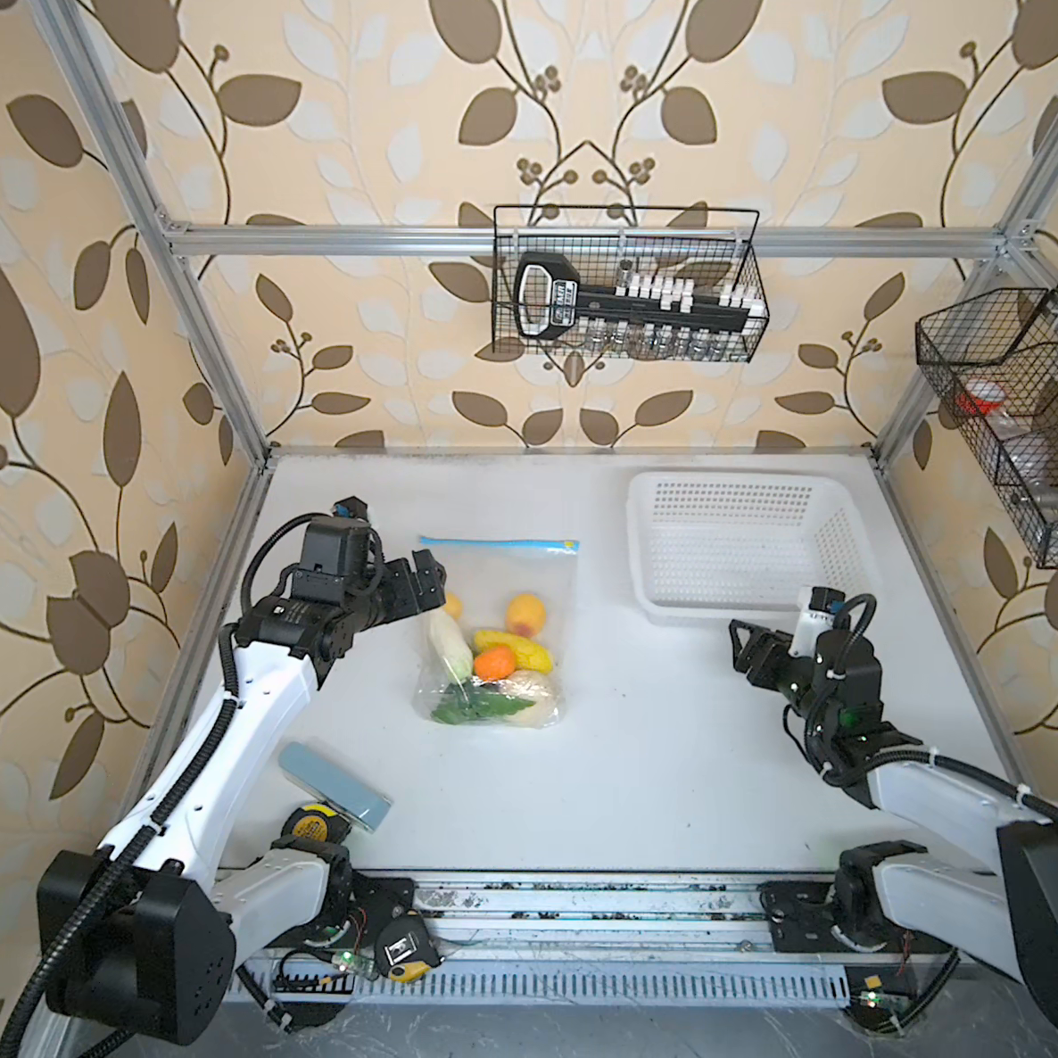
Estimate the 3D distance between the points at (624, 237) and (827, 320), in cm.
38.2
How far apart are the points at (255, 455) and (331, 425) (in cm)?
16.1
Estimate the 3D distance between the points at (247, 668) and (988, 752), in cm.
93.7
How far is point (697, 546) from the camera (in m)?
1.097
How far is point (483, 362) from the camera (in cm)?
111.0
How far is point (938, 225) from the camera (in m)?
0.931
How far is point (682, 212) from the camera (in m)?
0.922
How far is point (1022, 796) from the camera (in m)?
0.488
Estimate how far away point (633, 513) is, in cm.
101.6
